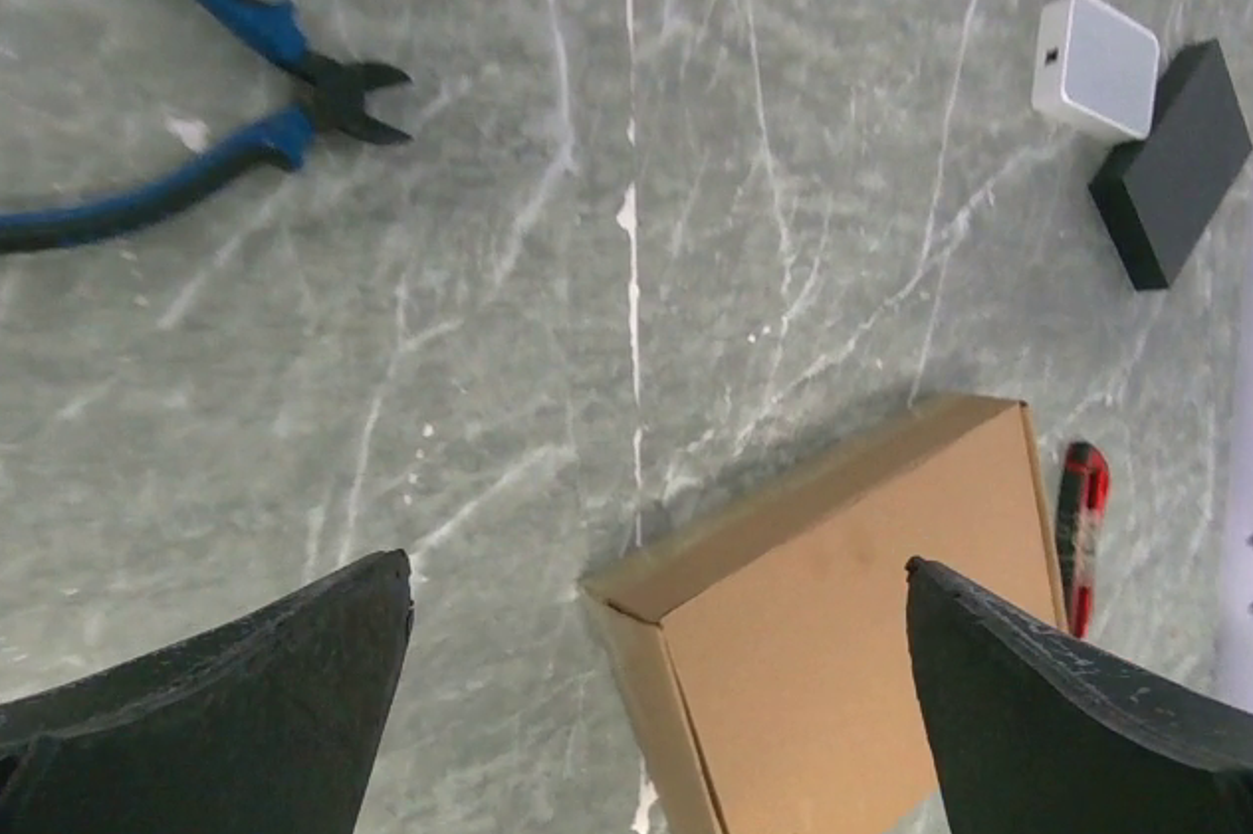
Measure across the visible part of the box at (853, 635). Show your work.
Real size ≈ 19.2 cm
Endpoints: (775, 484), (933, 789)
Apparent size = sqrt((933 - 775)^2 + (789 - 484)^2) = 343 px
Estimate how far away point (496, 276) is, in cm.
36.7
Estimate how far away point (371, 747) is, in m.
0.133
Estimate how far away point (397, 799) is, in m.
0.368
